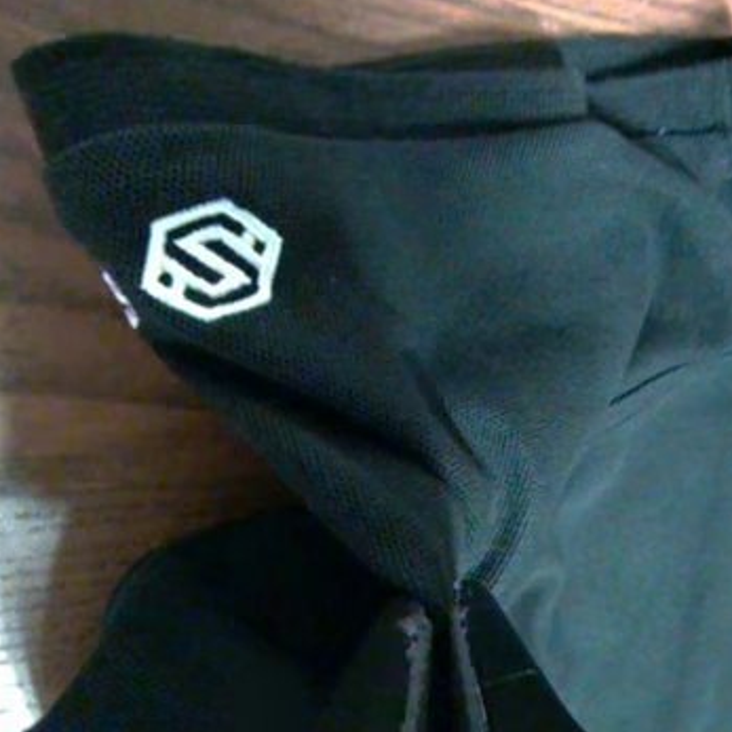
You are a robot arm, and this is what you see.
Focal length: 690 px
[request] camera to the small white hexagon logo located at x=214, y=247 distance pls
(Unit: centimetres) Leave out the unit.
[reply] 11.4
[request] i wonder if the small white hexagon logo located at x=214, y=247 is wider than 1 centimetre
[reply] Yes.
